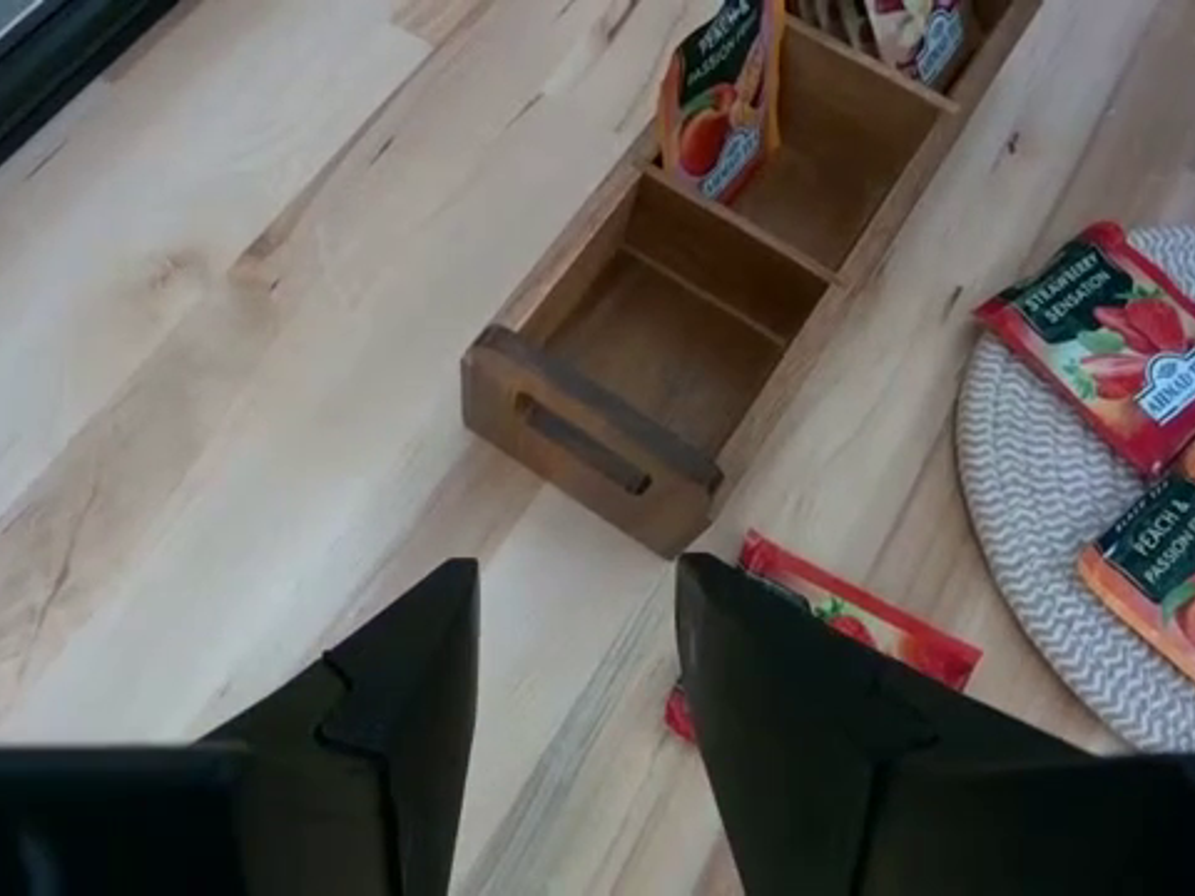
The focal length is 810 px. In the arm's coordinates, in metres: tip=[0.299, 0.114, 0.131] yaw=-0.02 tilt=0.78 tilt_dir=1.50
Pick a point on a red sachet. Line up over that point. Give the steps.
Red sachet: pixel (1099, 322)
Spot straight below the gripper: (523, 718)
Offset right in the picture: about 0.188 m
Offset up in the picture: about 0.122 m
Picture right, in the arm's axes = (cos(yaw), sin(yaw)) = (cos(-0.02), sin(-0.02)) = (1.000, -0.020)
Picture up, in the arm's axes = (-sin(yaw), cos(yaw)) = (0.020, 1.000)
Move = offset right * picture right + offset up * picture up = 0.188 * (1.000, -0.020) + 0.122 * (0.020, 1.000) = (0.190, 0.118) m
Target = tip + move = (0.299, 0.114) + (0.190, 0.118) = (0.489, 0.232) m
Distance to move = sqrt(0.190^2 + 0.118^2) = 0.224 m
Lined up to begin with (within 0.02 m)? 0.224 >= 0.02, so no
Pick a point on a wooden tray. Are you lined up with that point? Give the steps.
Wooden tray: pixel (641, 359)
Spot straight below the gripper: (523, 718)
Offset right in the picture: about 0.038 m
Offset up in the picture: about 0.110 m
Picture right, in the arm's axes = (cos(yaw), sin(yaw)) = (cos(-0.02), sin(-0.02)) = (1.000, -0.020)
Picture up, in the arm's axes = (-sin(yaw), cos(yaw)) = (0.020, 1.000)
Move = offset right * picture right + offset up * picture up = 0.038 * (1.000, -0.020) + 0.110 * (0.020, 1.000) = (0.040, 0.109) m
Target = tip + move = (0.299, 0.114) + (0.040, 0.109) = (0.339, 0.223) m
Distance to move = sqrt(0.040^2 + 0.109^2) = 0.116 m
Lined up (within 0.02 m)? 0.116 >= 0.02, so no
